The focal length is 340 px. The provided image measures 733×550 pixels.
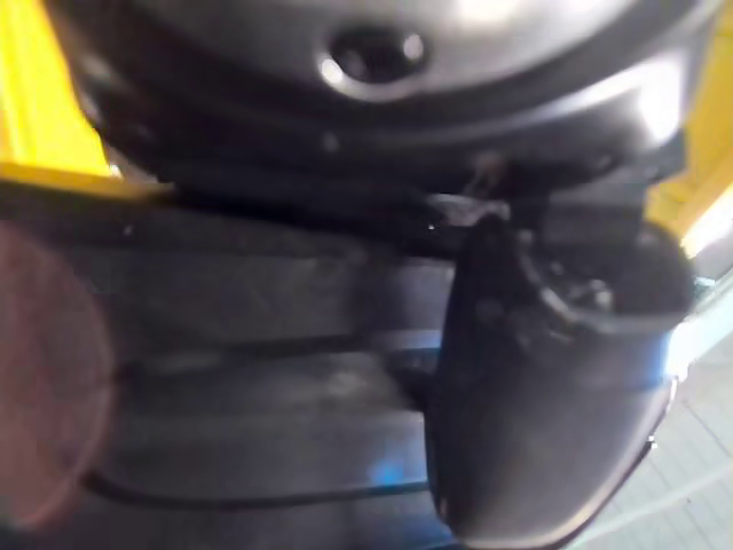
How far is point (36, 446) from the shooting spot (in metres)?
0.064

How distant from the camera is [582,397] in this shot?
1.76 inches

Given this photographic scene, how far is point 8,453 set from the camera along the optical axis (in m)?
0.062

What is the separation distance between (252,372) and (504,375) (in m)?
0.047

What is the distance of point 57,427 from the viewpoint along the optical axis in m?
0.065

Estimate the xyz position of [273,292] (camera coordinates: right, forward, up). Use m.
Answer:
(-0.020, 0.064, 0.000)

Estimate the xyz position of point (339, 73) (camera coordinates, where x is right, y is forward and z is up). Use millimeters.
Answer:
(-5, 40, 26)

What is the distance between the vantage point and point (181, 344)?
64 mm

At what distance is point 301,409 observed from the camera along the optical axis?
0.232 ft

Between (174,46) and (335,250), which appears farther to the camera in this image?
(335,250)

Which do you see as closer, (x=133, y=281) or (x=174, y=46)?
(x=174, y=46)

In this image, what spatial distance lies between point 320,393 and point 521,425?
1.57 inches

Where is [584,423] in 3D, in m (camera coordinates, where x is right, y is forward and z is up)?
(0.027, 0.046, -0.018)

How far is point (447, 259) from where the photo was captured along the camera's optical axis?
67mm

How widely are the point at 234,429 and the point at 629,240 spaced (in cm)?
7.5

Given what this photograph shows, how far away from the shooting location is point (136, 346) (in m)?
0.063

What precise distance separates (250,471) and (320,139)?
0.067m

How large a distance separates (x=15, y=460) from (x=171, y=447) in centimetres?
2.8

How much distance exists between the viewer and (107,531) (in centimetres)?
7.0

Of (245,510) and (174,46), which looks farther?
(245,510)

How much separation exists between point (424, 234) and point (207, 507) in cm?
7.3
